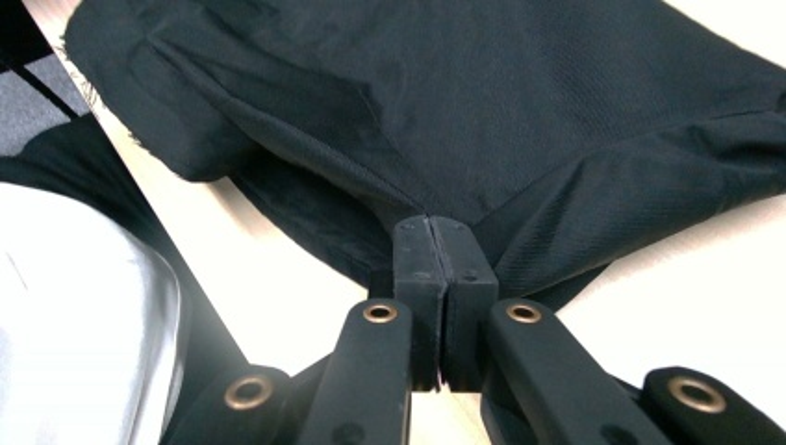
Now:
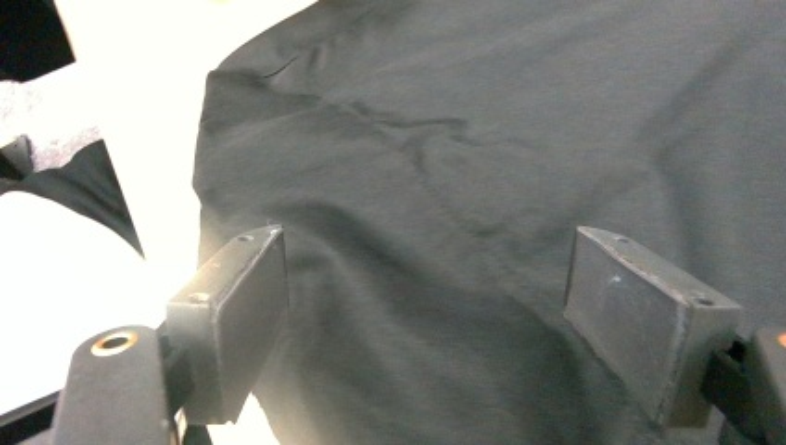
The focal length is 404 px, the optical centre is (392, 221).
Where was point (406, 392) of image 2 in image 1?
hidden
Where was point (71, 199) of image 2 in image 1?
[37, 180]
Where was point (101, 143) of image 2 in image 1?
[64, 127]
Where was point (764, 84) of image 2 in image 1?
[689, 24]
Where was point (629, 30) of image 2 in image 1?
out of view
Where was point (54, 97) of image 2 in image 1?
out of view
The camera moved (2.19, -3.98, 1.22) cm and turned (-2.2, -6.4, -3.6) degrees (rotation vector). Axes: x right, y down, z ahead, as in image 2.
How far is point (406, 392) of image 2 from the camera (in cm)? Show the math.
Match in image 1: hidden, so can't triangulate
Depth by eye ≈ 13.3 cm
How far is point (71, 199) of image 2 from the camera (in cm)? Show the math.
Match in image 1: (37, 180)
Lens distortion: small
With the camera's turn undone = (37, 180) rotated by (2.2, 6.4, 3.6) degrees = (112, 149)
Shift in y = 149 - 199 = -50 px
Pixels from centre = 149 - 221 = -72 px
Depth = (focal length * move down - pixels from centre * move ahead) / shift = (404 * (-3.98) - (-72) * 1.22) / (-50) = (-1607.92 - (-87.84)) / (-50) = -1520.08 / (-50) = 30.4 cm
